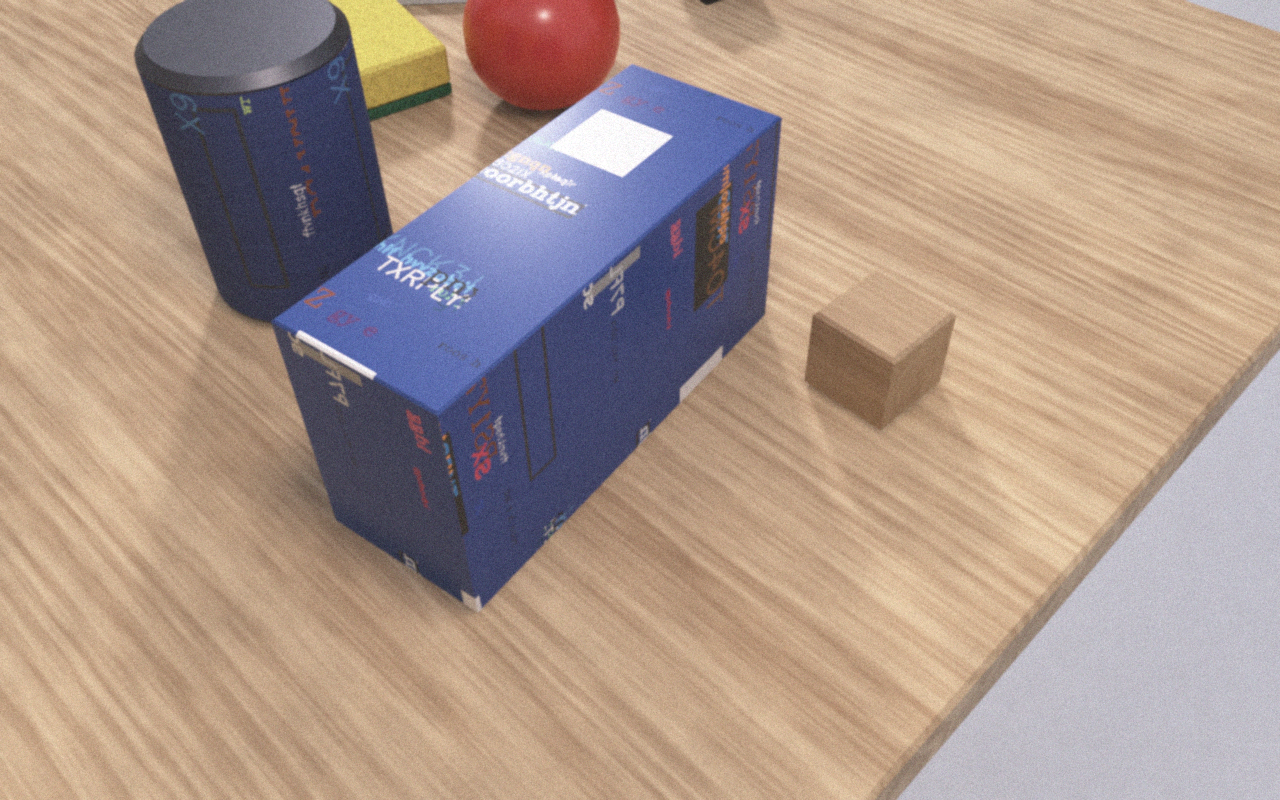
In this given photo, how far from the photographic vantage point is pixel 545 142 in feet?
1.25

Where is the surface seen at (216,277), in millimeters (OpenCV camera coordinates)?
(-167, -48, 449)

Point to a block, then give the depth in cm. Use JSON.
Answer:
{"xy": [878, 348], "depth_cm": 38.8}

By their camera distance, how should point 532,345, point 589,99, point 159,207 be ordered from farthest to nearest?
point 159,207, point 589,99, point 532,345

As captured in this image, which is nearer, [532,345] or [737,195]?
[532,345]

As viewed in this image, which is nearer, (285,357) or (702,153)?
(285,357)

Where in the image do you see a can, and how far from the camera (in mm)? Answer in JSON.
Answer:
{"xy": [267, 143], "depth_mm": 392}

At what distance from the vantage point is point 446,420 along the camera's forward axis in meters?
0.30

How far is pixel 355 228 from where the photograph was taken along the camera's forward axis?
43.5 cm

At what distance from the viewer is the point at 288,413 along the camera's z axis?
0.42 meters

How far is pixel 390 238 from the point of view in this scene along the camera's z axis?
0.34 m

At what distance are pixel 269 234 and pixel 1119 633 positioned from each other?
112.4cm

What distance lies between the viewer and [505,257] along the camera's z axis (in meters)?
0.34

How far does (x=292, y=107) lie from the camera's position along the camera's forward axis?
38.8cm

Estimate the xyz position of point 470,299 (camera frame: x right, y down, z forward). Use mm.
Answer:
(-48, -29, 324)

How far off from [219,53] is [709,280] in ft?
0.60

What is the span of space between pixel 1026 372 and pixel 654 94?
0.570 feet

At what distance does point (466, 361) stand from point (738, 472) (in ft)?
0.42

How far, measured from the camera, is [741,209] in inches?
15.50
